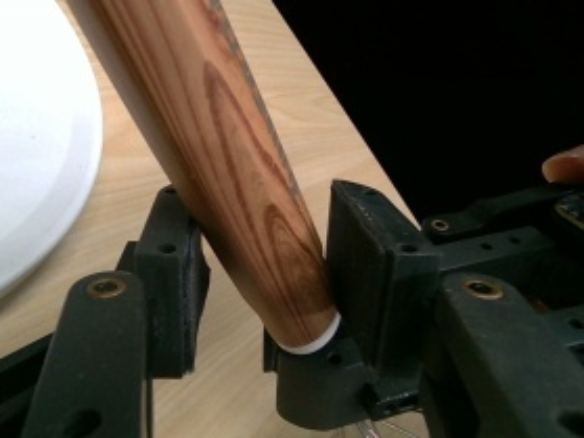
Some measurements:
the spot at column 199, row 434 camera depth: 162 mm
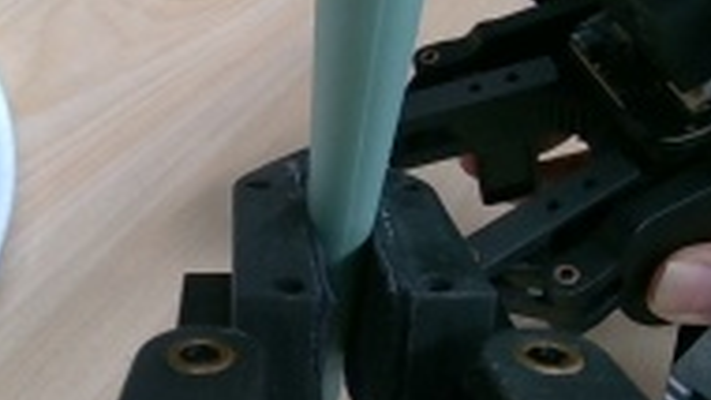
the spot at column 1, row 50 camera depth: 258 mm
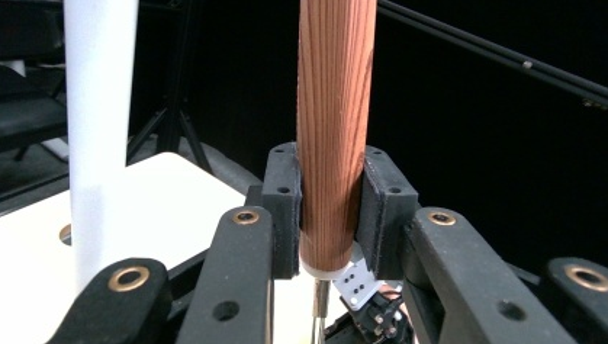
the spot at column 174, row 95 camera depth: 1407 mm
